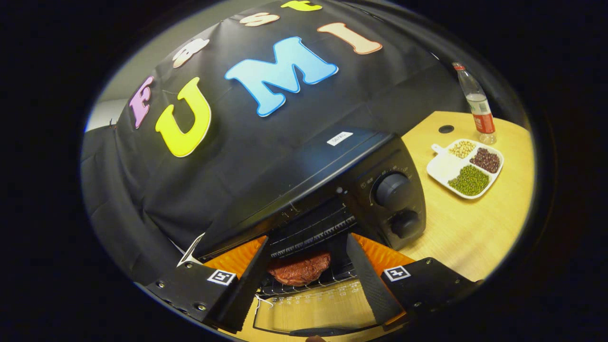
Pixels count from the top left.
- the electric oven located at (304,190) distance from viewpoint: 11.9 centimetres.
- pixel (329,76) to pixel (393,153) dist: 44.3 centimetres.
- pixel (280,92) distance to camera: 41.3 centimetres.
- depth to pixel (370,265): 7.8 centimetres.
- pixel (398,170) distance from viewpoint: 11.2 centimetres.
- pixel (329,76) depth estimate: 39.5 centimetres.
